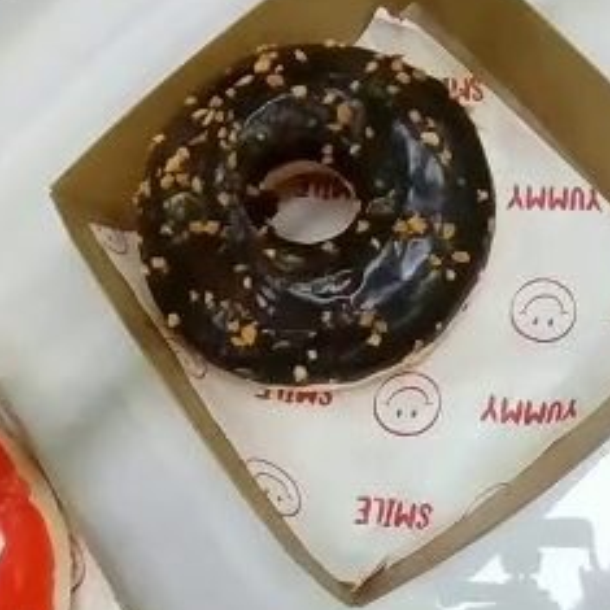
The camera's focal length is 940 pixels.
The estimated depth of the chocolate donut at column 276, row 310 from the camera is 22 cm.
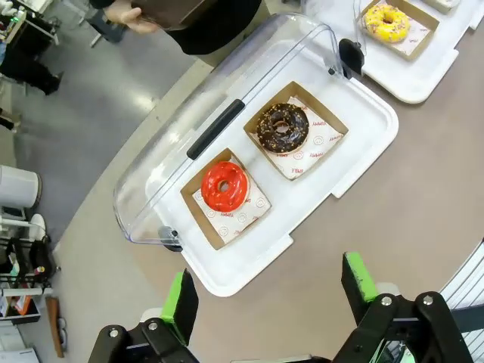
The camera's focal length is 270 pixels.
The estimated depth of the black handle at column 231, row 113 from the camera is 32 cm.
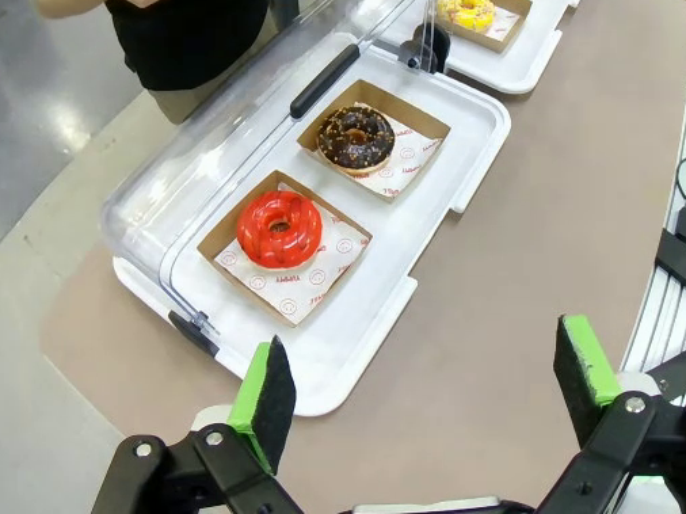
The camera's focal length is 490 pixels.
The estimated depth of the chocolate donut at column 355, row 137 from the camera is 58 cm.
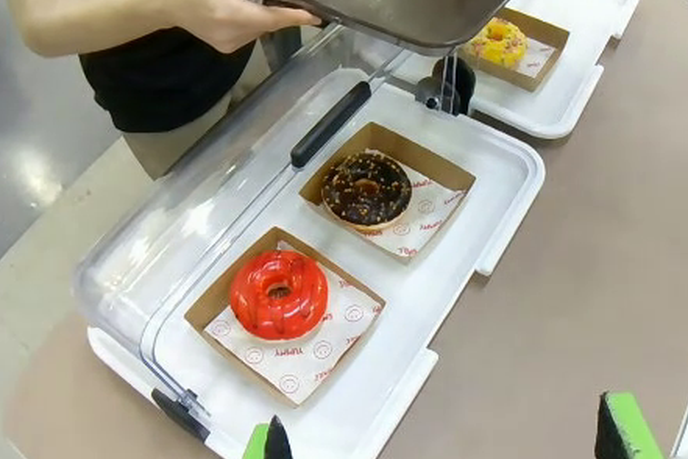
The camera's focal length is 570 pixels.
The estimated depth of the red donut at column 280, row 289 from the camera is 52 cm.
